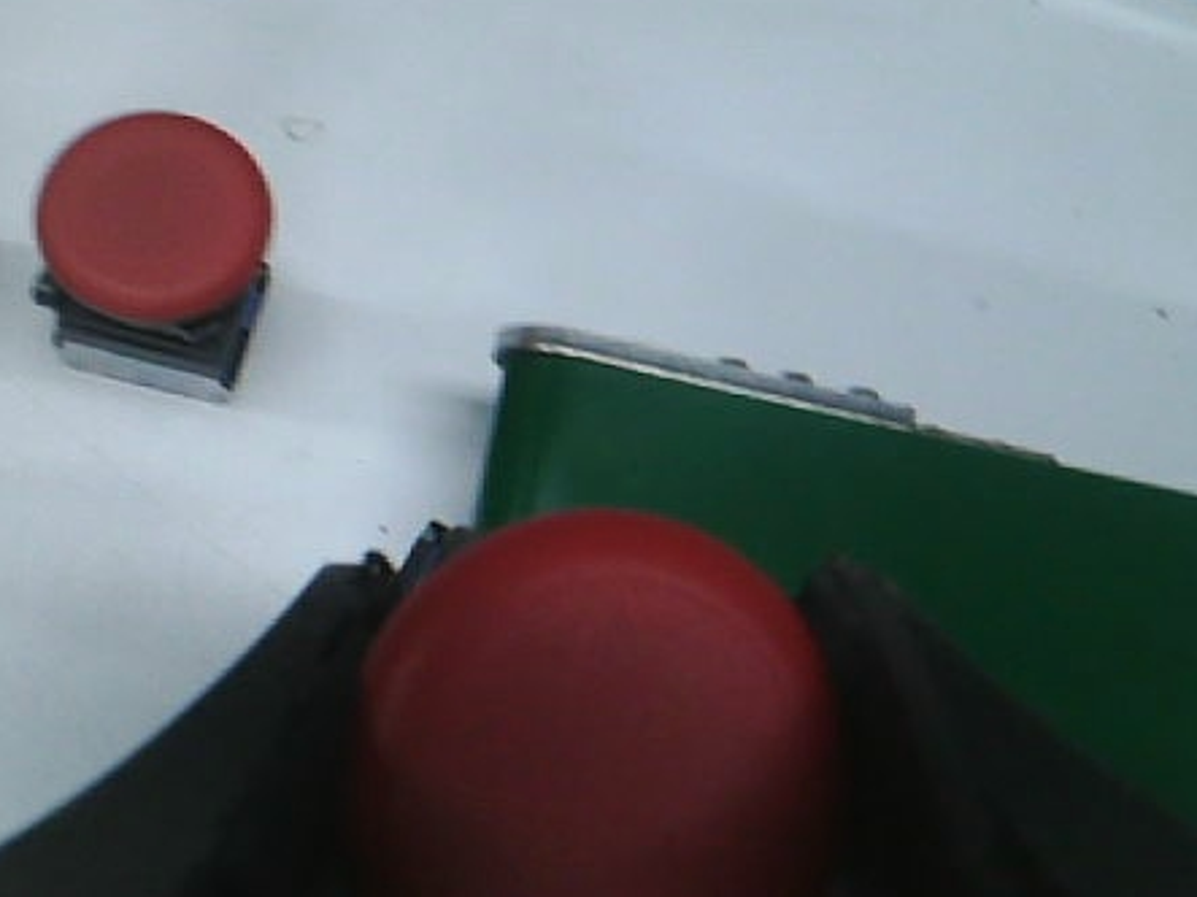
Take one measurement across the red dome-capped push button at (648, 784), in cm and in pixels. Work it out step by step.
Real size ≈ 3.7 cm
Edges: (352, 784), (836, 784)
Size in pixels = 836 - 352 = 484 px
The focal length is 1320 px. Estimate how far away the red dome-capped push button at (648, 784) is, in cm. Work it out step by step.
Depth = focal length * real size / size in pixels = 1320 * 3.7 / 484 = 10.1 cm
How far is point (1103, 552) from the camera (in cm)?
26.1
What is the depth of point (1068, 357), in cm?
35.3
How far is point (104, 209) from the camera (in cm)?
22.3
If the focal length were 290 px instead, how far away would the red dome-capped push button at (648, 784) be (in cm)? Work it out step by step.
Depth = focal length * real size / size in pixels = 290 * 3.7 / 484 = 2.2 cm
